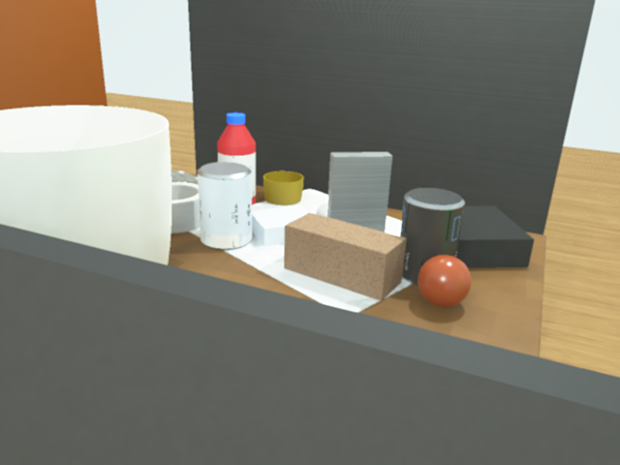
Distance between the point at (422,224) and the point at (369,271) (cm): 9 centimetres
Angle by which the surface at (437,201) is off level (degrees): 1 degree
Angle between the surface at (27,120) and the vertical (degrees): 0 degrees
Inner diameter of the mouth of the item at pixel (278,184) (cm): 7 centimetres
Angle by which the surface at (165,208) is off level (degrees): 87 degrees
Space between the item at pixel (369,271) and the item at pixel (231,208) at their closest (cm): 8 centimetres
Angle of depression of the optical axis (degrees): 23 degrees
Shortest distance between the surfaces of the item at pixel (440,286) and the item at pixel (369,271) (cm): 3 centimetres
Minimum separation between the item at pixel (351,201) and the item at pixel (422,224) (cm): 7 centimetres
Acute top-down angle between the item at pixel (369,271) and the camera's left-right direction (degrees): 33 degrees
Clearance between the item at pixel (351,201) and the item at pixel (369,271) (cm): 4 centimetres
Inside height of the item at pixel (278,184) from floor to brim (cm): 4 centimetres
